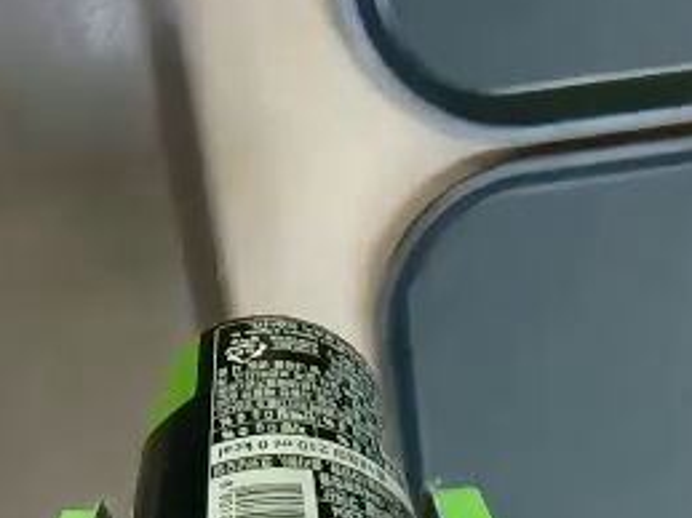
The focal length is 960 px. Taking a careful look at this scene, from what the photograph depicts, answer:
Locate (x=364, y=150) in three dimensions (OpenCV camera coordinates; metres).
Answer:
(0.007, -0.038, 0.337)

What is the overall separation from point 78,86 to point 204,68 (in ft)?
0.14

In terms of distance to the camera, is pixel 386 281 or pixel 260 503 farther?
pixel 386 281

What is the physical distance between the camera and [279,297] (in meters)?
0.35

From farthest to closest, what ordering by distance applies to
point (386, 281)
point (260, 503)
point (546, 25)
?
1. point (386, 281)
2. point (546, 25)
3. point (260, 503)

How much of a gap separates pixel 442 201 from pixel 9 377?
0.18 m

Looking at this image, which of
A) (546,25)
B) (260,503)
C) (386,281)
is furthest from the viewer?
(386,281)

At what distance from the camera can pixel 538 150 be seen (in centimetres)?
34.2

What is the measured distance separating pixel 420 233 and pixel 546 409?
96mm

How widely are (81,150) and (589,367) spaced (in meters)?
0.21

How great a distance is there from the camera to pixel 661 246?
0.36m

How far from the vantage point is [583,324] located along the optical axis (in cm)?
36.7

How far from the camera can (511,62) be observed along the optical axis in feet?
1.07

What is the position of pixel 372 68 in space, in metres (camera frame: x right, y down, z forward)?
(0.010, -0.065, 0.324)

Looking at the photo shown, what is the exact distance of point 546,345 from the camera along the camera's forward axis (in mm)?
369

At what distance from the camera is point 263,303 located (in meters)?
0.35

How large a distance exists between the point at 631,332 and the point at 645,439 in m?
0.05

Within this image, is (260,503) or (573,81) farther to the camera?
(573,81)

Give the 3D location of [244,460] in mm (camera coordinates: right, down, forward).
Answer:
(-14, 28, 133)

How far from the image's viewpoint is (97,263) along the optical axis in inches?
13.47

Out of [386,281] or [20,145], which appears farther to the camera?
[386,281]

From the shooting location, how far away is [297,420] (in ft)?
0.47
